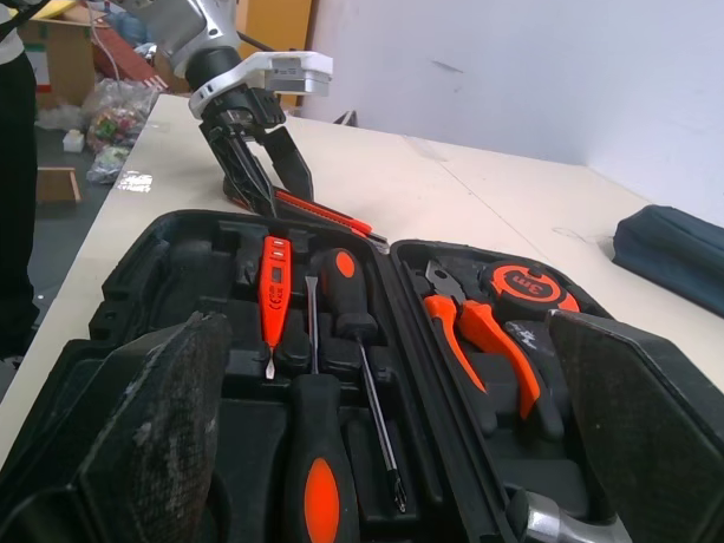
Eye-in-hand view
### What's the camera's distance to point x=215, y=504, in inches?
5.7 in

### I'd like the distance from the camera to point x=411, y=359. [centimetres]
21.0 cm

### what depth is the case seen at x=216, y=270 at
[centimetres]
27.2 cm

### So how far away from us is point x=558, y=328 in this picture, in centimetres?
9.9 cm

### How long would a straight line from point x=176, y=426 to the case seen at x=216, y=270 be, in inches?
8.4 in

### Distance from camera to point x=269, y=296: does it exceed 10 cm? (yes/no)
Yes

